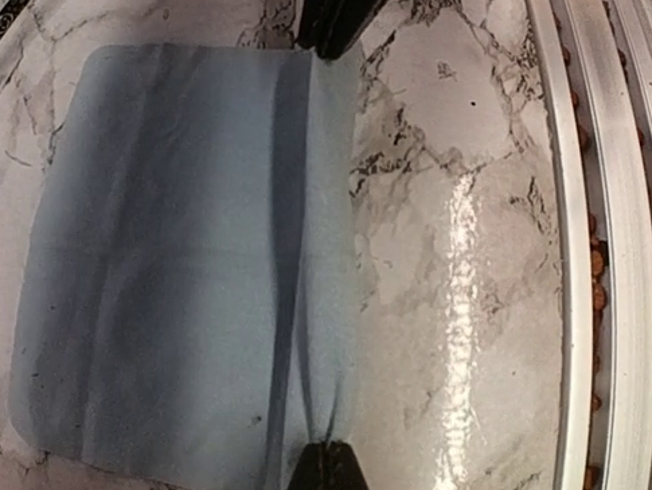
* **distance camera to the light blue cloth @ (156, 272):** 12.3 cm
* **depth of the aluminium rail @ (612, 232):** 13.2 cm
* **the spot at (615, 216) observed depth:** 13.4 cm
